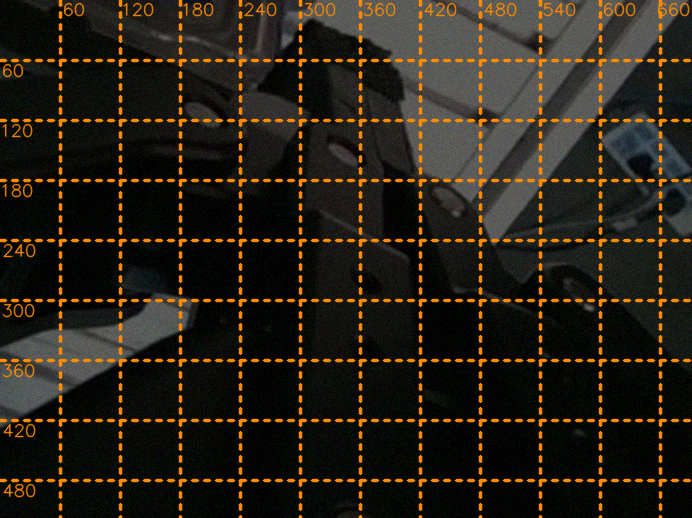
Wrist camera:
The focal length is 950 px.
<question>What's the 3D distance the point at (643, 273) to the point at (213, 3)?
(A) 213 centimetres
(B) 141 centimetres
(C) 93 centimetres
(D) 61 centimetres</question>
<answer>(B)</answer>
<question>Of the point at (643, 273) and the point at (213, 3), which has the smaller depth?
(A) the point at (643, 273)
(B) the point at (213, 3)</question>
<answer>(B)</answer>
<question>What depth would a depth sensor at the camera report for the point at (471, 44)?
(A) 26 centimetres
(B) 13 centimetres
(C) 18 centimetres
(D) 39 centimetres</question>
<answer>(D)</answer>
